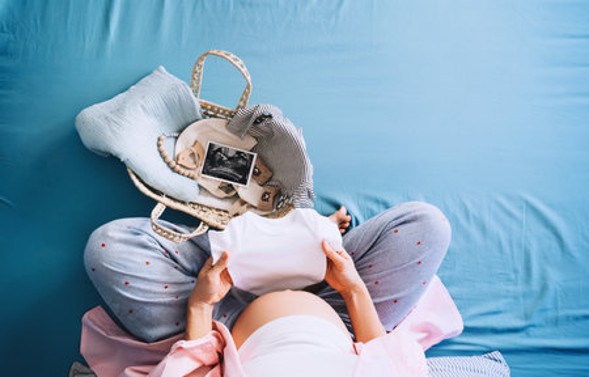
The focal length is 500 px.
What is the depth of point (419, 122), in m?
1.259
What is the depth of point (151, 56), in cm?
121.6
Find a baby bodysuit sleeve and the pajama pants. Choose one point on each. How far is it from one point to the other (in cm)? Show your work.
Baby bodysuit sleeve: at (327, 231), depth ≈ 98.1 cm
Pajama pants: at (173, 270), depth ≈ 102.0 cm
Offset in the image plane ≈ 32.5 cm
Depth offset = 102.0 - 98.1 = 3.9 cm
Distance = sqrt(offset in the image plane^2 + depth offset^2) = sqrt(32.5^2 + 3.9^2) = 32.7 cm
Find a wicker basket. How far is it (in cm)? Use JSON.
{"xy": [195, 207], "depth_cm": 113.4}
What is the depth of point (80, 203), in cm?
113.7
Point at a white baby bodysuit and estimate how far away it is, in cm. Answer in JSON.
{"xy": [275, 250], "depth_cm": 97.5}
